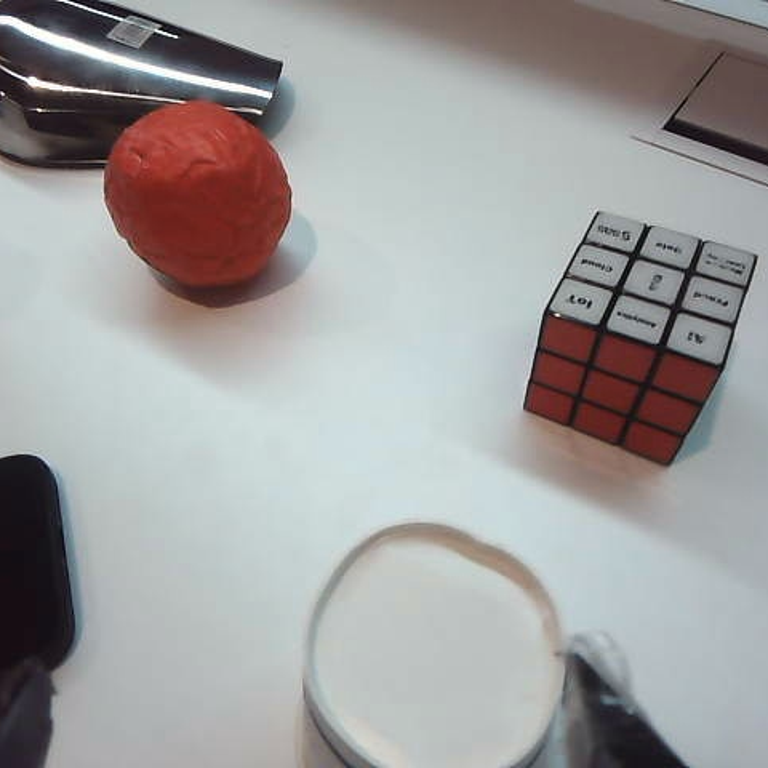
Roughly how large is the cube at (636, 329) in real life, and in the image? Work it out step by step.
Real size ≈ 7.9 cm
Opposite edges: (600, 439), (670, 230)
Size in pixels = sqrt((670 - 600)^2 + (439 - 230)^2) = 220 px
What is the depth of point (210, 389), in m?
0.294
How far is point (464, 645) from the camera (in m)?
0.148
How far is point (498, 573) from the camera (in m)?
0.158
